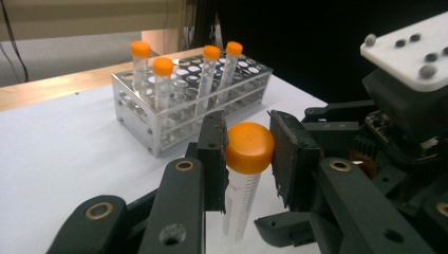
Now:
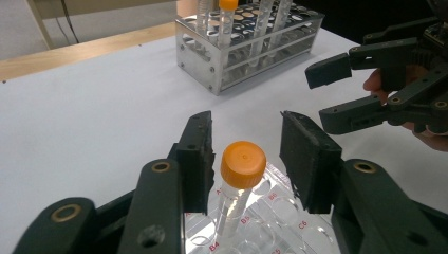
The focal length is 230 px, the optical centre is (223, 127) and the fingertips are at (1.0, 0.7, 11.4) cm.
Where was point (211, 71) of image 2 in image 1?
[149, 133]
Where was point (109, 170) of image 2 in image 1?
out of view
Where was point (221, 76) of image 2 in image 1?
[159, 139]
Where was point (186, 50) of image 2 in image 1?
[124, 106]
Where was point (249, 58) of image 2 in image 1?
[195, 116]
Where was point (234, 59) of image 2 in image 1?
[175, 119]
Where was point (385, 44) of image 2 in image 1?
[327, 126]
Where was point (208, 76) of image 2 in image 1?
[147, 137]
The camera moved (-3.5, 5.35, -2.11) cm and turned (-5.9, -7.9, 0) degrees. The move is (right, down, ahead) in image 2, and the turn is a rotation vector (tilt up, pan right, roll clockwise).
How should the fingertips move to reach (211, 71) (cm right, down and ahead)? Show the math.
In image 1: (149, 133)
Lens distortion: small
Corrected for the turn = (149, 133) rotated by (5.9, 7.9, 0) degrees = (183, 109)
Shift in y = 109 - 71 = 38 px
Pixels from centre = 109 - 127 = -18 px
Depth = (focal length * move down - pixels from centre * move ahead) / shift = (230 * 5.35 - (-18) * (-2.11)) / 38 = (1230.5 - 37.98) / 38 = 1192.52 / 38 = 31.4 cm
Right of the camera = (x - centre x) * depth / focal length = (211 - 223) * 31.4 / 230 = -1.6 cm
Down from the camera = (y - centre y) * depth / focal length = (71 - 127) * 31.4 / 230 = -7.6 cm
Offset = (right, down, depth) - fingertips = (-1.6, -7.6, 31.4) - (1.0, 0.7, 11.4) = (-2.6, -8.3, 20.0) cm
If I closed now, would that point be between the fingertips? no
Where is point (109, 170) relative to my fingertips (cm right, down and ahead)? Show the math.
In image 1: out of view, so can't triangulate
Depth: about 23.2 cm
Right of the camera = (x - centre x) * depth / focal length = (109 - 223) * 23.2 / 230 = -11.5 cm
Down from the camera = (y - centre y) * depth / focal length = (170 - 127) * 23.2 / 230 = 4.3 cm
Offset = (right, down, depth) - fingertips = (-11.5, 4.3, 23.2) - (1.0, 0.7, 11.4) = (-12.5, 3.6, 11.8) cm
If I closed now, would that point be between the fingertips? no
